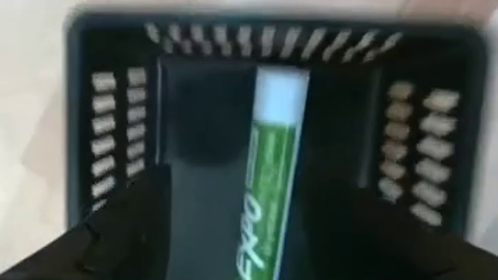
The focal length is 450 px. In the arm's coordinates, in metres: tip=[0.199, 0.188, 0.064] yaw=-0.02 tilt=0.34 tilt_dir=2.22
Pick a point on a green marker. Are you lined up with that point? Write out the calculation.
Green marker: at (281, 91)
Going straight down, the gripper lands at: (256, 155)
Error right in the image ≈ 0.008 m
Error up in the image ≈ 0.021 m
Image right, in the arm's axes = (cos(yaw), sin(yaw)) = (cos(-0.02), sin(-0.02)) = (1.000, -0.020)
Image up, in the arm's axes = (-sin(yaw), cos(yaw)) = (0.020, 1.000)
Move = error right × image right + error up × image up = 0.008 × (1.000, -0.020) + 0.021 × (0.020, 1.000) = (0.008, 0.021) m
Goal = tip + move = (0.199, 0.188) + (0.008, 0.021) = (0.207, 0.209) m
Length of the move = √(0.008² + 0.021²) = 0.022 m
Lined up (within 0.02 m)? 0.022 ≥ 0.02, so no
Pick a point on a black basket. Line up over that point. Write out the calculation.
Black basket: at (162, 64)
Going straight down, the gripper lands at: (256, 155)
Error right in the image ≈ -0.039 m
Error up in the image ≈ 0.030 m
Image right, in the arm's axes = (cos(yaw), sin(yaw)) = (cos(-0.02), sin(-0.02)) = (1.000, -0.020)
Image up, in the arm's axes = (-sin(yaw), cos(yaw)) = (0.020, 1.000)
Move = error right × image right + error up × image up = -0.039 × (1.000, -0.020) + 0.030 × (0.020, 1.000) = (-0.038, 0.031) m
Goal = tip + move = (0.199, 0.188) + (-0.038, 0.031) = (0.161, 0.219) m
Length of the move = √((-0.038)² + 0.031²) = 0.049 m
Lined up before the move (within 0.02 m)? 0.049 ≥ 0.02, so no
